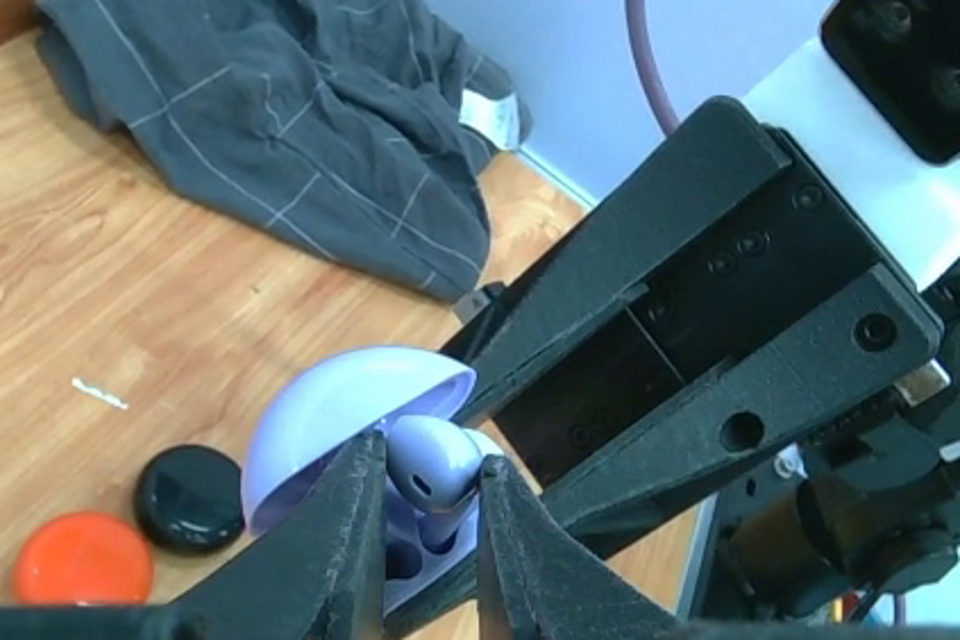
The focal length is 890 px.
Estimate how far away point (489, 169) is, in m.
0.638
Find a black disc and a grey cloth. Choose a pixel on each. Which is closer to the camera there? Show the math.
Black disc: at (187, 491), depth ≈ 36.2 cm
Grey cloth: at (248, 37), depth ≈ 49.9 cm
Comparison: 36.2 < 49.9
Closer to the camera: black disc
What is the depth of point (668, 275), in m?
0.205
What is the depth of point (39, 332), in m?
0.393
